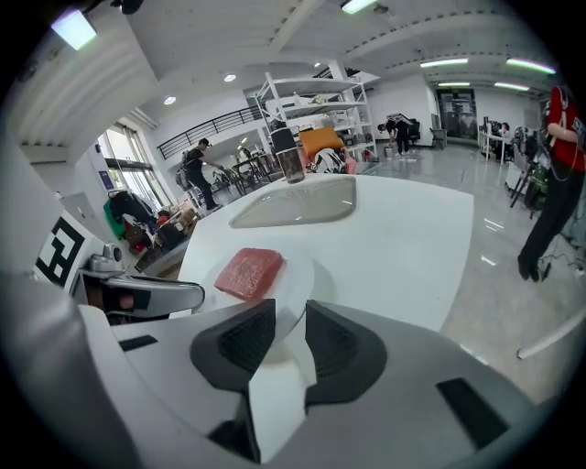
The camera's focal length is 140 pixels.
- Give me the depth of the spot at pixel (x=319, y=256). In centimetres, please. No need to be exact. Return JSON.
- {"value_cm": 19}
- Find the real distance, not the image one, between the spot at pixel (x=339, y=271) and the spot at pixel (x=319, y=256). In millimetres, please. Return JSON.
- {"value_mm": 39}
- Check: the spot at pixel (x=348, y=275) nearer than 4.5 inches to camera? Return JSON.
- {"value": false}
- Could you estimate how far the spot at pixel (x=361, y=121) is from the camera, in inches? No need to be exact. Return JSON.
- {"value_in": 91}
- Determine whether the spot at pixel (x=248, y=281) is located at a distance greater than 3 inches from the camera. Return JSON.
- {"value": true}
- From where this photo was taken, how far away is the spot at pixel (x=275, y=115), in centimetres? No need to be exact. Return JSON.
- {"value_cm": 165}
